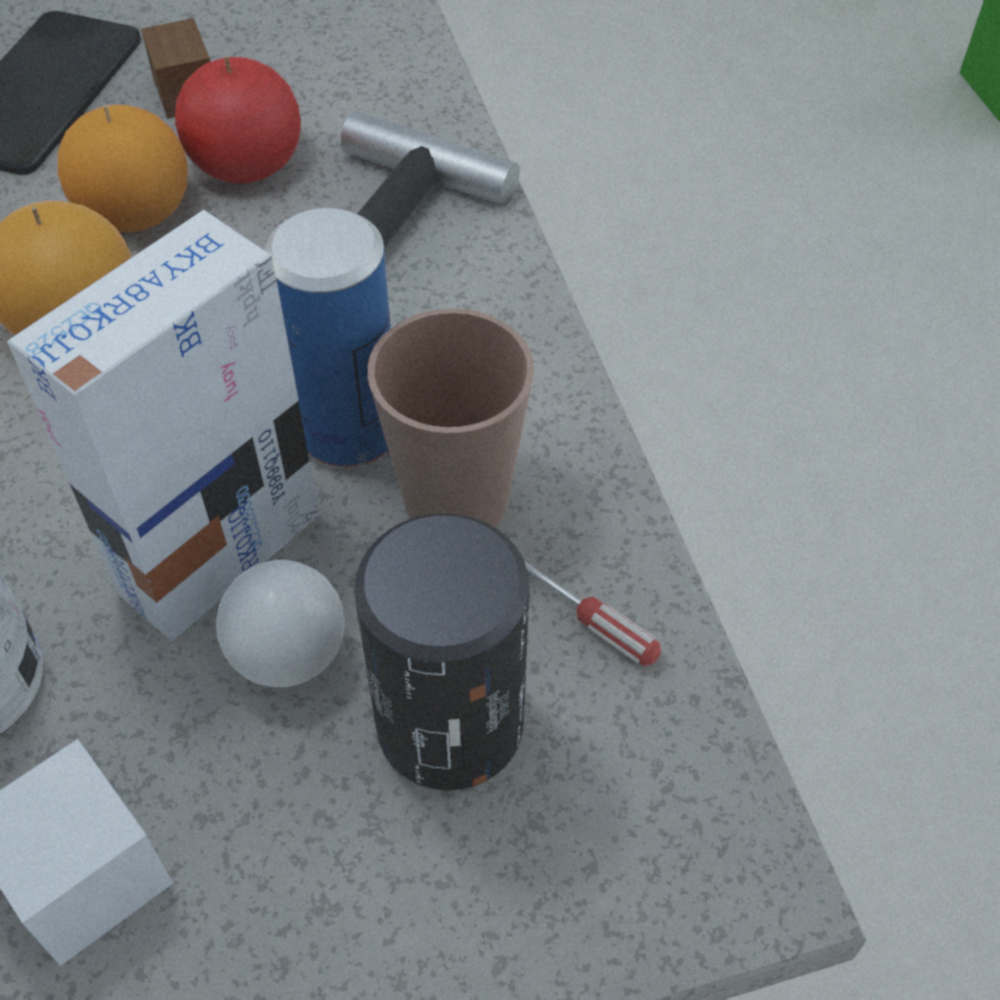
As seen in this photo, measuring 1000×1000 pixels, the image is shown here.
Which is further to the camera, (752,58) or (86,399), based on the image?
(752,58)

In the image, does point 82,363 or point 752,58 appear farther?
point 752,58

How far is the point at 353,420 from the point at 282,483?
0.052 m

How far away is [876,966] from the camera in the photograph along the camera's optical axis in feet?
4.140

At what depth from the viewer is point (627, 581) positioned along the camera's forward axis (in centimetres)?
63.2

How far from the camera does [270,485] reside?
0.603 meters

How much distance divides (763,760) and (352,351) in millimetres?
262

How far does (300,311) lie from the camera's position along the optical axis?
1.898ft

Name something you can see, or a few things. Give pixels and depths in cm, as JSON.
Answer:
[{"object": "cup", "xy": [452, 390], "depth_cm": 63.7}, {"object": "can", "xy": [445, 647], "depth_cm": 47.1}]

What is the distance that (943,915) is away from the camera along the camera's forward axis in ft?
4.238

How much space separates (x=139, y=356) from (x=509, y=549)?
15.6 cm

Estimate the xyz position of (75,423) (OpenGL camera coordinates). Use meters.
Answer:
(-0.160, 0.029, -0.491)

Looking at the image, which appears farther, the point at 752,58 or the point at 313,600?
the point at 752,58

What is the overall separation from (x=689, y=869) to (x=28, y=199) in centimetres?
55.6

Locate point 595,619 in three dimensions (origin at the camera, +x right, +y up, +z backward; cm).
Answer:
(4.4, -5.5, -60.5)

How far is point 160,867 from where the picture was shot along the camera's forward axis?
0.526 m

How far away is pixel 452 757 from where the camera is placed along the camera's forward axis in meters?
0.537

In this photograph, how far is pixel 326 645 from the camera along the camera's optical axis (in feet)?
1.868
